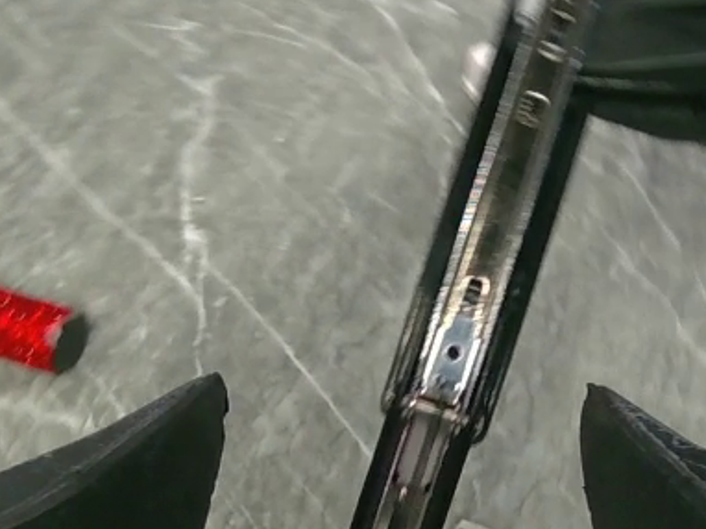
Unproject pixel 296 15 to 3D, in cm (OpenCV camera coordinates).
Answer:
(-4.5, -20.6, 62.4)

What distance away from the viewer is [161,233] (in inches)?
19.61

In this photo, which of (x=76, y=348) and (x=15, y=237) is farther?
(x=15, y=237)

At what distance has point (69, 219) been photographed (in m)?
0.502

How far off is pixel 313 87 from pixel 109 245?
0.650 feet

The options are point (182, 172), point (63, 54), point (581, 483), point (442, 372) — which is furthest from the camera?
point (63, 54)

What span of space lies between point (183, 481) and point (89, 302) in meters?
0.366

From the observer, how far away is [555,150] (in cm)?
20.5

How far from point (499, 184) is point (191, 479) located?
0.367 ft

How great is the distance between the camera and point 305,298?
473 mm

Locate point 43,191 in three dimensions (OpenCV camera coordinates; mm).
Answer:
(-207, -48, 514)

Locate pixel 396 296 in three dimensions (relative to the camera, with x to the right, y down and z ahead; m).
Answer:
(0.029, 0.022, 0.476)

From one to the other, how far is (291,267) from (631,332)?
0.757 feet

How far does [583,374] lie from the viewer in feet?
1.470

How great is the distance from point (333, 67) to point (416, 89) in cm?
6.9

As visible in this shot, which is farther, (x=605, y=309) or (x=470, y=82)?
(x=470, y=82)

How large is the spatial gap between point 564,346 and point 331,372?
15.2cm

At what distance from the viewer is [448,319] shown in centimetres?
18.9

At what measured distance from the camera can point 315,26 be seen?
618mm

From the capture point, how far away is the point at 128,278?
0.478m

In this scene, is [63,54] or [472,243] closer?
[472,243]

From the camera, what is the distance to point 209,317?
1.524 ft

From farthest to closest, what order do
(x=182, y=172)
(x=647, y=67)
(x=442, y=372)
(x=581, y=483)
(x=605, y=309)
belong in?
(x=182, y=172)
(x=605, y=309)
(x=581, y=483)
(x=647, y=67)
(x=442, y=372)
